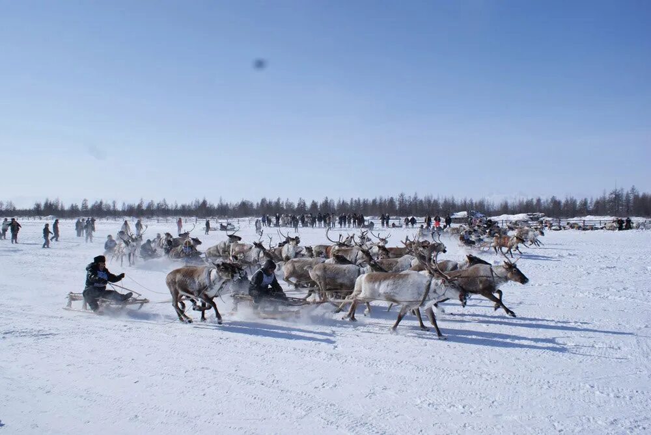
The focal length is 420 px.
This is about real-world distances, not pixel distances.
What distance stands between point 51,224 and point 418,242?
44.1 meters

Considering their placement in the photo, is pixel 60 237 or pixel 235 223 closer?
pixel 60 237

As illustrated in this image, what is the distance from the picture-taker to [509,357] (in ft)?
19.4

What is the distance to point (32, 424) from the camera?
4027 mm

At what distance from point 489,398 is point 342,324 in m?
3.43

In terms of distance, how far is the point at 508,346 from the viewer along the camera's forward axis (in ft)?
20.9

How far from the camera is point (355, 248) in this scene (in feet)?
42.3

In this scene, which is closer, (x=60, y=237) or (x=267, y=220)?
(x=60, y=237)

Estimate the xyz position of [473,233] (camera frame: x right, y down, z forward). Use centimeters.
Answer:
(882, 97, 2475)

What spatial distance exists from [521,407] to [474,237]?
2011 centimetres

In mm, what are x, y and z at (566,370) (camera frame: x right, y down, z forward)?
(3134, 1988, 5402)

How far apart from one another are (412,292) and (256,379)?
123 inches

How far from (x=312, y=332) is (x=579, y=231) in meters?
36.0

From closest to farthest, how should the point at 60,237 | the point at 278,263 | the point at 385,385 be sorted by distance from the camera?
the point at 385,385, the point at 278,263, the point at 60,237

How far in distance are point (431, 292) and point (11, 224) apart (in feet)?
82.8

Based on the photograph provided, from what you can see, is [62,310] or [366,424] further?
[62,310]

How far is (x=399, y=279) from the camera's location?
7.23 meters

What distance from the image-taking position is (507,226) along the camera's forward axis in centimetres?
3212

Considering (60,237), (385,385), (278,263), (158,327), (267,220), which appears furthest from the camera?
(267,220)

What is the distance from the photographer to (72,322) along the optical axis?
25.1 ft

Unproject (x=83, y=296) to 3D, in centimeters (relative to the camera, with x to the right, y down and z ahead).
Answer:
(-494, 162, 849)

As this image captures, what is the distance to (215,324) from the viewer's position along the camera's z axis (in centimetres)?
765

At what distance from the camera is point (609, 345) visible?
6.35 m
